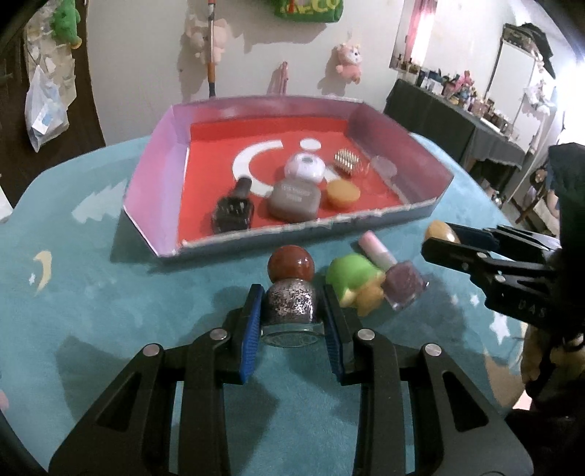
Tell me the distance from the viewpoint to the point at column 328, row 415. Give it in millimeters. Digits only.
114

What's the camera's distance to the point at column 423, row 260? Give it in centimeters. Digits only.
20.7

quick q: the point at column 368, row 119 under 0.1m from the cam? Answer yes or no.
no

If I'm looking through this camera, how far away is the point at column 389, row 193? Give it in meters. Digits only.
0.269

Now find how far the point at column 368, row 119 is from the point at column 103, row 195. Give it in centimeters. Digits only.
41.9

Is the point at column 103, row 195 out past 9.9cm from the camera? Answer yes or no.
yes

